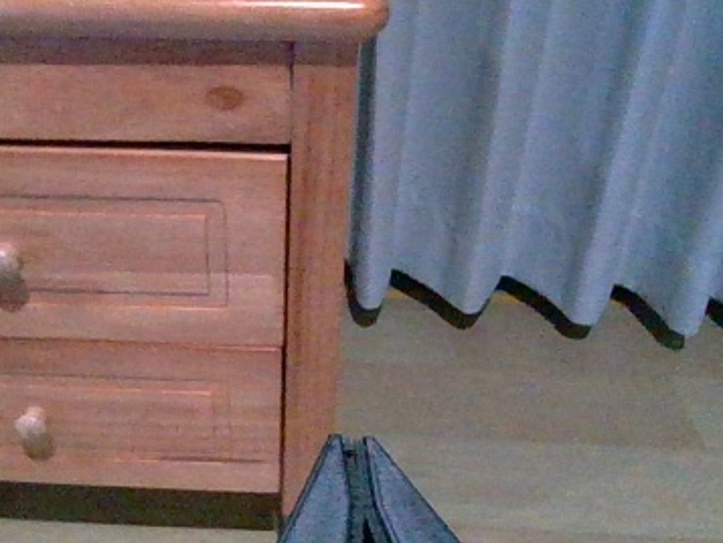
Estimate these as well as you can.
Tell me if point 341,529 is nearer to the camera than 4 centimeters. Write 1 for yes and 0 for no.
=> 0
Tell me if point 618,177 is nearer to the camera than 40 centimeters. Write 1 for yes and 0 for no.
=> 0
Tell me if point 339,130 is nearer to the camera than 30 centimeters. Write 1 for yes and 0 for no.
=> 0
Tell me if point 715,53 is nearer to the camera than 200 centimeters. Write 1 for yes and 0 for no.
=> 1
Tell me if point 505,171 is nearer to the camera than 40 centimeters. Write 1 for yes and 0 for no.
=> 0
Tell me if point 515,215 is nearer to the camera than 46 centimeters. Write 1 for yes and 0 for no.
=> 0
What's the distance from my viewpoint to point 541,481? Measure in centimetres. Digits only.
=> 84.3
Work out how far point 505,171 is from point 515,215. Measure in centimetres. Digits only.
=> 8.8
